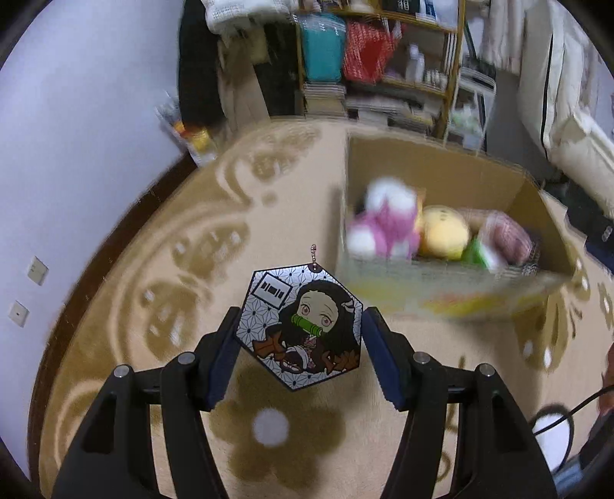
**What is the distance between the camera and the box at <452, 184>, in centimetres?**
roughly 23.5 cm

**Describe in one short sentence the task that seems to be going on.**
The gripper is holding a hexagonal charm near an open box of items, perhaps to put it away.

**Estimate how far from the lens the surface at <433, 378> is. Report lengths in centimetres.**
roughly 6.1 cm

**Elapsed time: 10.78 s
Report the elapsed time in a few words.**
10.78 seconds

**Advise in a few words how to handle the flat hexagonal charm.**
Grip its edges gently, without bending it.

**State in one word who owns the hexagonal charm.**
Unknown

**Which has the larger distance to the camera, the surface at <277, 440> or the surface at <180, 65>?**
the surface at <180, 65>

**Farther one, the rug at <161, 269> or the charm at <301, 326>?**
the rug

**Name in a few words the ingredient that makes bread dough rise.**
Yeast

